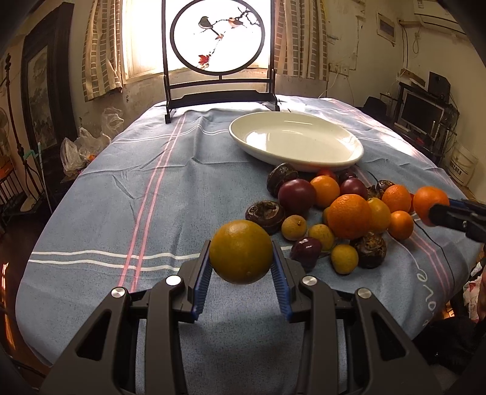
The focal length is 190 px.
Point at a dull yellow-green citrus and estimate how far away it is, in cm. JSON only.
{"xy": [241, 243], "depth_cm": 9.2}
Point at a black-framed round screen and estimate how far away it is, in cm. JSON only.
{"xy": [217, 39], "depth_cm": 41.4}
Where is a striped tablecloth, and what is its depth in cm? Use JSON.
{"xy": [121, 188], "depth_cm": 23.5}
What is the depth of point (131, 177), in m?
0.259
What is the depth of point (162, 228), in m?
0.186
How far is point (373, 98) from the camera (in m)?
1.003
